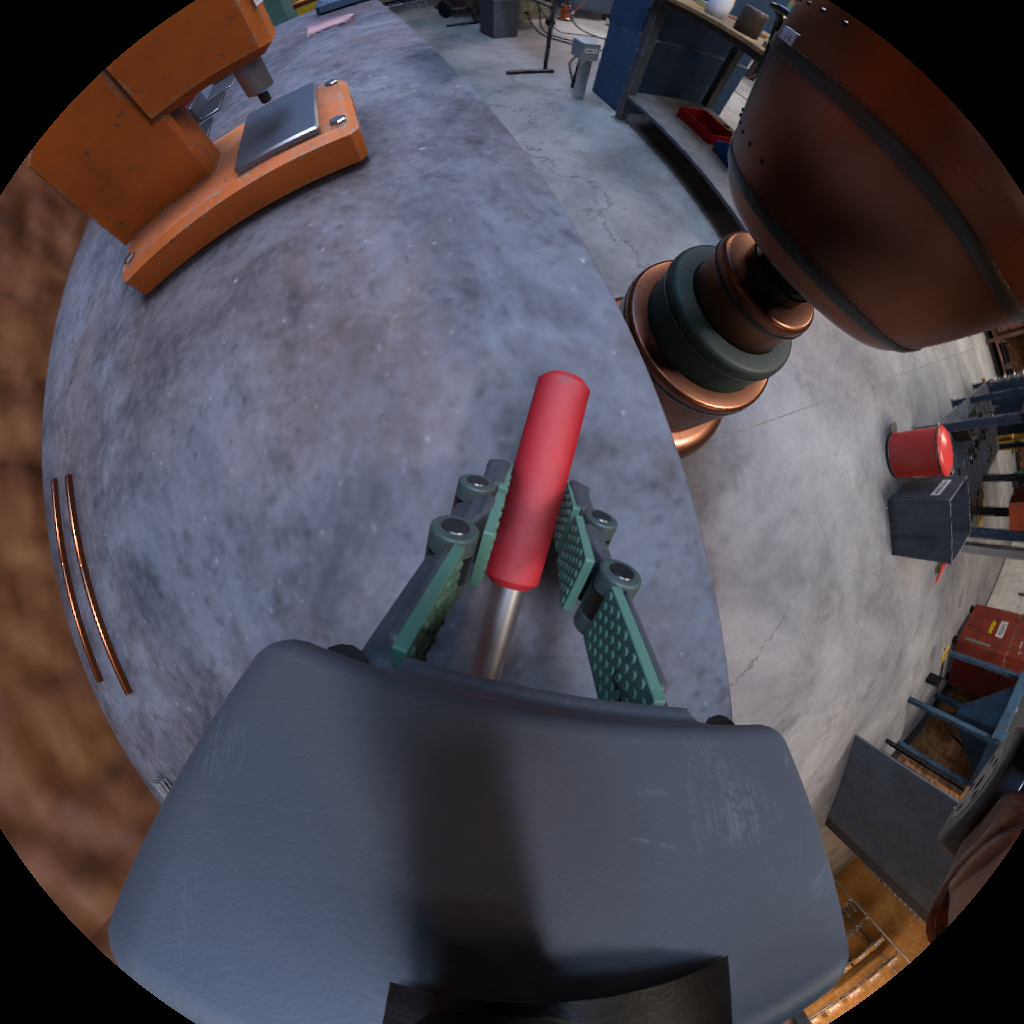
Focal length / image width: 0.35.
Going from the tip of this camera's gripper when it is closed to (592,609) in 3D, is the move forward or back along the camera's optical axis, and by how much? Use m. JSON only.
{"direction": "back", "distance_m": 0.054}

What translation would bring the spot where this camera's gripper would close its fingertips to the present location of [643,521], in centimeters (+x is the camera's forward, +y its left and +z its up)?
(4.6, -7.2, -0.7)

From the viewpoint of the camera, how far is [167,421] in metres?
0.198

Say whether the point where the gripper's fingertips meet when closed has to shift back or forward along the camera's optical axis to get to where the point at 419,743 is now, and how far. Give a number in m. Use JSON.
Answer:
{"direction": "back", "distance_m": 0.135}

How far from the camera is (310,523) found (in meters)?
0.207

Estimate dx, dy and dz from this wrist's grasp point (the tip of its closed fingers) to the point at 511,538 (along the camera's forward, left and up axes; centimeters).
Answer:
(-0.2, 1.0, -1.4)

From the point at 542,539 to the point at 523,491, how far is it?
0.024 meters

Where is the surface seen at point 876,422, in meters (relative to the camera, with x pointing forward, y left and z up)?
(1.155, -1.886, 0.463)

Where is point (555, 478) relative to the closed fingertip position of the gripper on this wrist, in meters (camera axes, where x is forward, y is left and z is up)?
(-0.002, -0.011, 0.014)

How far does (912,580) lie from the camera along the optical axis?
47.44 inches

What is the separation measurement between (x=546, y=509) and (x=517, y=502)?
1.4cm

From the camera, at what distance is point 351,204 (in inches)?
7.84

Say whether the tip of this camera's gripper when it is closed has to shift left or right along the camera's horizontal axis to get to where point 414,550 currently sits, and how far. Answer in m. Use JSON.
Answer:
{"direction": "left", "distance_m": 0.068}

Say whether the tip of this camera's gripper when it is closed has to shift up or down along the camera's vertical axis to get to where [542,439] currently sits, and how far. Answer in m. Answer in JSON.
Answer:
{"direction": "up", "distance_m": 0.032}

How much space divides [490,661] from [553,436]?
0.378 ft

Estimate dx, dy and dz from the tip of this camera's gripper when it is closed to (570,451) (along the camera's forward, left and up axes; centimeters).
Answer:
(0.1, -1.8, 2.8)

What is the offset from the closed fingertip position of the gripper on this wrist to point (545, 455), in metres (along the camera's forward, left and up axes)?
(-0.004, -0.006, 0.025)

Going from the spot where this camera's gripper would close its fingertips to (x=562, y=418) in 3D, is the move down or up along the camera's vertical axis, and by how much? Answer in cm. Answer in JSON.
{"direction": "up", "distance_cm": 4.3}

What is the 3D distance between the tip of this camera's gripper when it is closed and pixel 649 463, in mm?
93

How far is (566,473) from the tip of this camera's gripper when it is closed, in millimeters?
24
